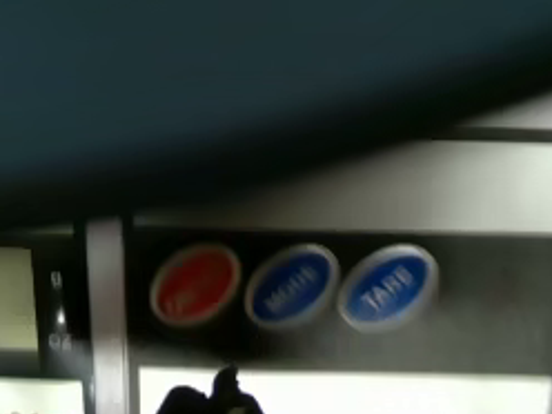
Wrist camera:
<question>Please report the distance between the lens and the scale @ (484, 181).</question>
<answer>About 105 millimeters</answer>
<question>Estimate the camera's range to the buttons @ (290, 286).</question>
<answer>About 108 millimeters</answer>
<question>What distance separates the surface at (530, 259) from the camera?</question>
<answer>About 109 millimeters</answer>
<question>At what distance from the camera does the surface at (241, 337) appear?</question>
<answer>About 111 millimeters</answer>
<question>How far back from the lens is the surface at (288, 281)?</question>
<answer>About 108 millimeters</answer>
